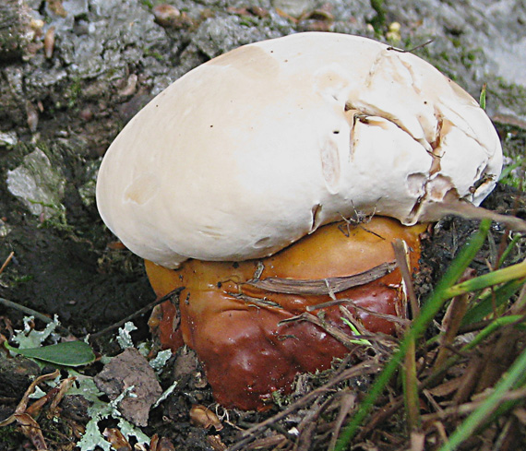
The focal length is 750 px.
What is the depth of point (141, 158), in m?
0.205
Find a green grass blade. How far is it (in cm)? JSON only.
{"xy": [416, 330], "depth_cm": 14.8}
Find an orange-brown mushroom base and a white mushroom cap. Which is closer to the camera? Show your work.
Orange-brown mushroom base: at (262, 308), depth ≈ 20.8 cm
White mushroom cap: at (291, 148), depth ≈ 18.7 cm
Comparison: 18.7 < 20.8
Closer: white mushroom cap
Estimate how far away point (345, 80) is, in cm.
19.7
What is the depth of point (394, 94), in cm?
19.8
